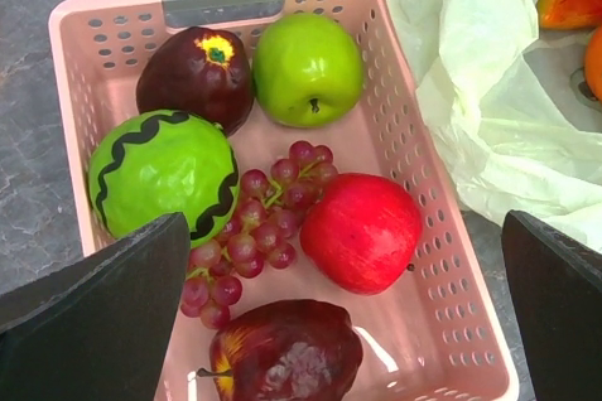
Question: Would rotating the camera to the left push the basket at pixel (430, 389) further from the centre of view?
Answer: yes

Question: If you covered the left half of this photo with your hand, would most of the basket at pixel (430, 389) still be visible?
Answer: yes

